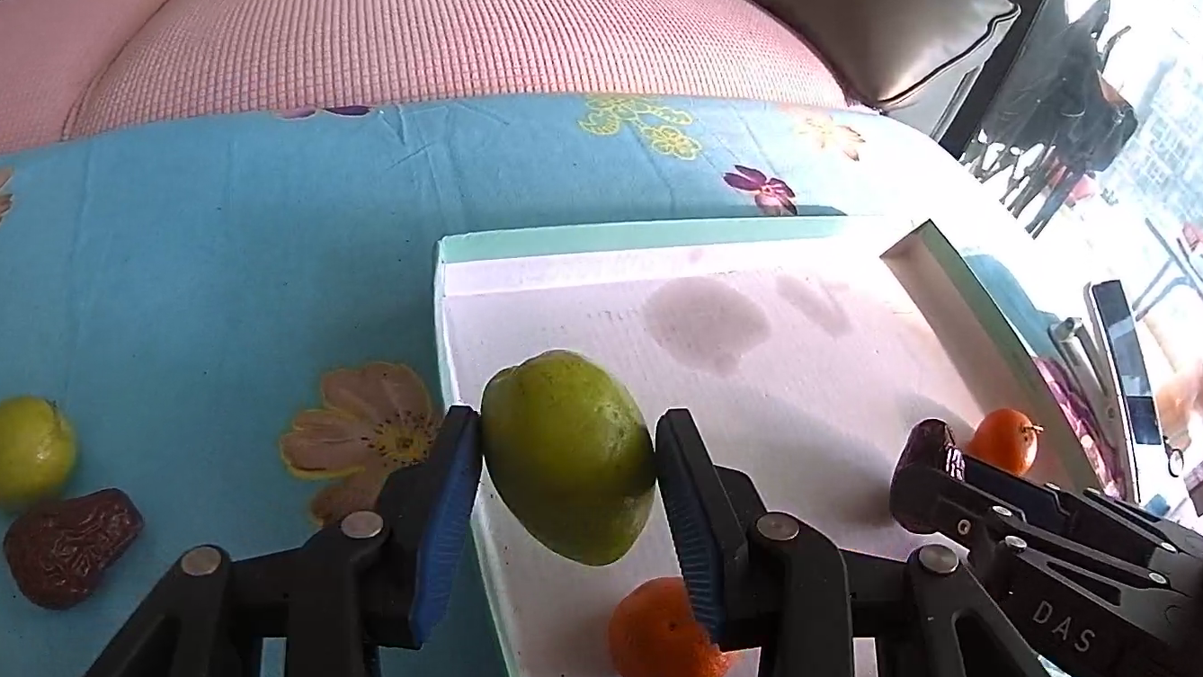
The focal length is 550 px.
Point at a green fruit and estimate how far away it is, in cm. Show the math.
Position in the image: (565, 435)
Edges: (498, 490), (647, 429)
Apparent size = sqrt((647 - 498)**2 + (490 - 429)**2) = 161 px
Actual size ~ 3.3 cm
Distance from the camera = focal length * actual size / apparent size = 550 * 3.3 / 161 = 11.3 cm
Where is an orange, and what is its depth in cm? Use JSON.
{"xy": [660, 646], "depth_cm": 11.6}
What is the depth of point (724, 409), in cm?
20.3
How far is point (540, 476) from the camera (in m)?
0.102
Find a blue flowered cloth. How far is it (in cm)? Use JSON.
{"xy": [216, 293], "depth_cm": 19.4}
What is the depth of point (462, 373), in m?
0.193
